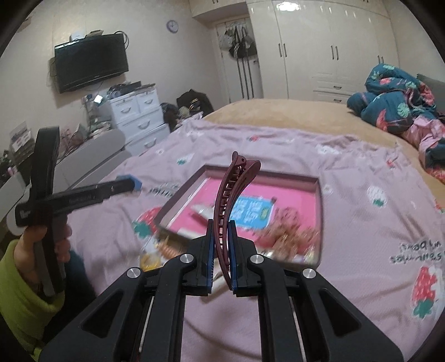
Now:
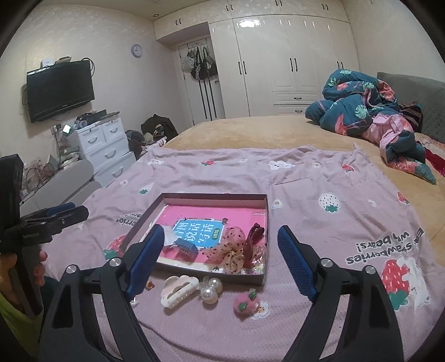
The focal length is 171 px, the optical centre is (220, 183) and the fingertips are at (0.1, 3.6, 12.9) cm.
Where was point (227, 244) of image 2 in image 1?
[280, 226]
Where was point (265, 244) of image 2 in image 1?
[317, 230]
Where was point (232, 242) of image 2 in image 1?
[285, 224]
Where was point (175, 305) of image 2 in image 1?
[215, 292]
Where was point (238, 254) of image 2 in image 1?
[291, 239]
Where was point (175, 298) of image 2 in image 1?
[217, 284]
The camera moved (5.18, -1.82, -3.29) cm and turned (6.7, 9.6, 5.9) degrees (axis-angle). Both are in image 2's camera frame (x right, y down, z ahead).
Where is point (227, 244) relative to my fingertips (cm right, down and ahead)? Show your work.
Match in image 1: (280, 226)
Lens distortion: too large to triangulate
Estimated depth ≈ 31.0 cm
Right of the camera ≈ 1.2 cm
Down from the camera ≈ 11.7 cm
Offset = (right, down, depth) - fingertips = (1.2, 11.7, 31.0) - (0.1, 3.6, 12.9) = (1.1, 8.1, 18.1) cm
Between the fingers? no
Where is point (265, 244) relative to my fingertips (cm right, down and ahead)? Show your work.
Match in image 1: (317, 230)
Lens distortion: too large to triangulate
Estimated depth ≈ 29.7 cm
Right of the camera ≈ 8.3 cm
Down from the camera ≈ 11.3 cm
Offset = (right, down, depth) - fingertips = (8.3, 11.3, 29.7) - (0.1, 3.6, 12.9) = (8.2, 7.7, 16.8) cm
Between the fingers? no
